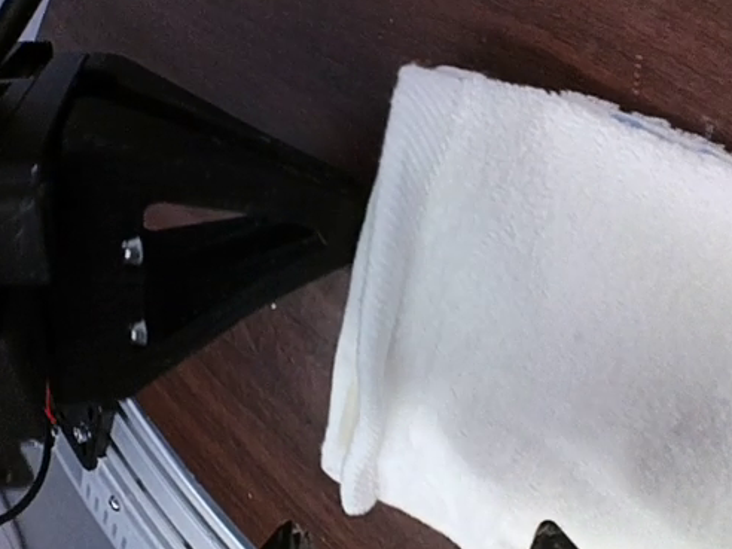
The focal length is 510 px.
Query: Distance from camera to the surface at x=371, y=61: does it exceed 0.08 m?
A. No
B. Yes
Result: B
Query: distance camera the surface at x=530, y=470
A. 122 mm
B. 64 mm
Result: A
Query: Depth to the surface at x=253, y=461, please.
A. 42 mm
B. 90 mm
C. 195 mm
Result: C
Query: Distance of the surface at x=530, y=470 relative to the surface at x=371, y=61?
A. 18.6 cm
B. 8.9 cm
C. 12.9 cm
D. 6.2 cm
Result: C
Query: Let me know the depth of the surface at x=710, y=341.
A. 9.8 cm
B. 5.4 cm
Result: A
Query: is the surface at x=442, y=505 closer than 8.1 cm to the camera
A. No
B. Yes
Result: A
